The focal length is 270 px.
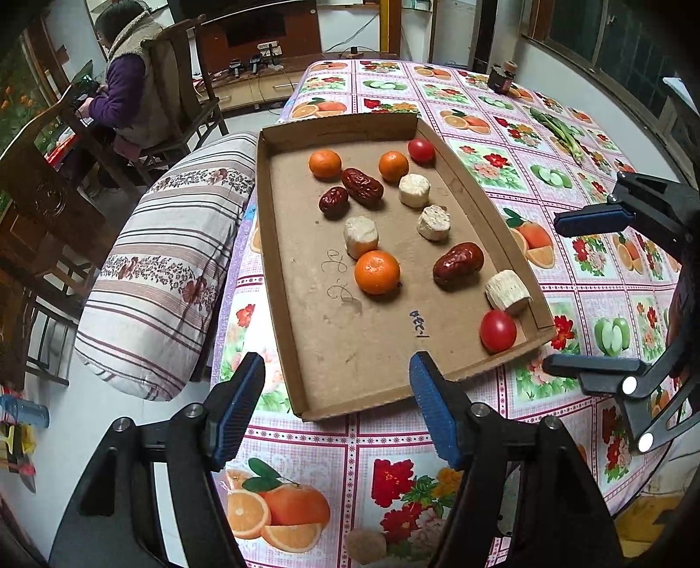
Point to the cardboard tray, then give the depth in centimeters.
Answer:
[280, 245], 23.7 centimeters

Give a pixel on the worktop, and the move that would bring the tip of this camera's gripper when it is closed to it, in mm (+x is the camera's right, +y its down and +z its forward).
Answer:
[438,481], offset (75, 110, 21)

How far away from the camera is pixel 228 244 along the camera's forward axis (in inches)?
21.38

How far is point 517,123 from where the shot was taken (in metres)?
0.361

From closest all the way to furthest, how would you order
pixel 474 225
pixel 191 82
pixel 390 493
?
pixel 390 493 < pixel 474 225 < pixel 191 82

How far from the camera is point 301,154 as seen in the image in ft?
0.981

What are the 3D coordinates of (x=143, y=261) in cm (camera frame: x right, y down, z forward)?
(-40.2, -5.3, 45.5)

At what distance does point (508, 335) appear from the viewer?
0.563 feet

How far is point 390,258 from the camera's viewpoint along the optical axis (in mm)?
200

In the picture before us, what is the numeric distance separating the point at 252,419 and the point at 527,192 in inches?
15.55

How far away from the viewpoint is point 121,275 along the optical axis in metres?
0.442

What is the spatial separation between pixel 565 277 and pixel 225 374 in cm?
35.0

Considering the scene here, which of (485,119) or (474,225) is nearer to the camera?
(474,225)

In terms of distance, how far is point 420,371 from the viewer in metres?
0.103

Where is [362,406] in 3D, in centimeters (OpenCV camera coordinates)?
(1.5, 7.1, 14.9)

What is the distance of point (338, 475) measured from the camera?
156 mm

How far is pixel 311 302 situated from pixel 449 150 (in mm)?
227

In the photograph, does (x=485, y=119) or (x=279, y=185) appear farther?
(x=485, y=119)

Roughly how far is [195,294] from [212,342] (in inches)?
4.35
